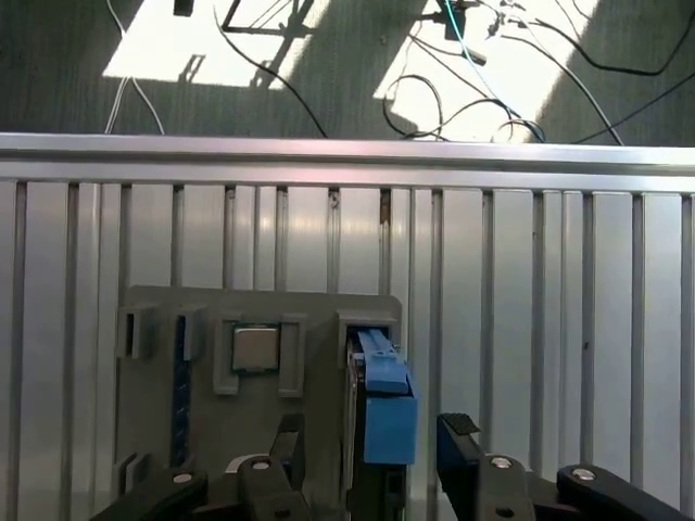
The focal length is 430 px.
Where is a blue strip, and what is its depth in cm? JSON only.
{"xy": [384, 371], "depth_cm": 17.5}
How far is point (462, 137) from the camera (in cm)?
119.1
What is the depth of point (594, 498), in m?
0.097
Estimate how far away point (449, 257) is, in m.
0.335
